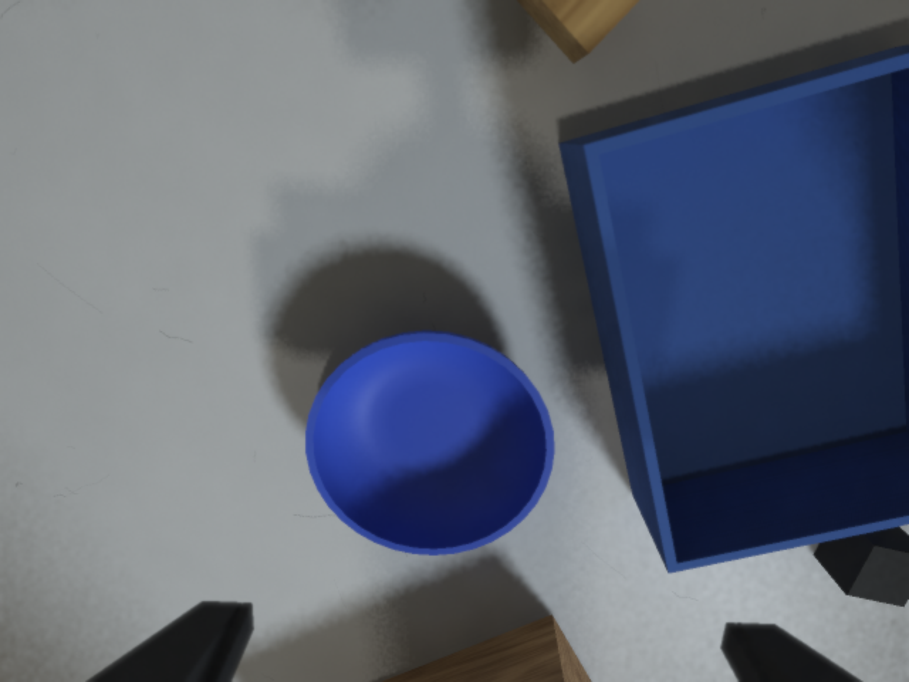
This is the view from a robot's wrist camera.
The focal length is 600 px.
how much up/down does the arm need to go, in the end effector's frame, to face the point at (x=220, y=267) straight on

Up: 4.2 centimeters

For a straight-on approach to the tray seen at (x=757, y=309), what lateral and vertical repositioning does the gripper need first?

Right: 10.6 centimeters / up: 2.8 centimeters

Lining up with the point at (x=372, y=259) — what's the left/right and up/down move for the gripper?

Left: 3.7 centimeters / up: 4.5 centimeters

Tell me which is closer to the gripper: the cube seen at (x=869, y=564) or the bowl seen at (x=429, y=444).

The bowl

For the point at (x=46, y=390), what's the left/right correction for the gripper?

Left: 17.2 centimeters

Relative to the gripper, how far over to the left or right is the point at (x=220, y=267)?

Left: 9.4 centimeters

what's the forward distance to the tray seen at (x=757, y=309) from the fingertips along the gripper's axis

~12.8 centimeters

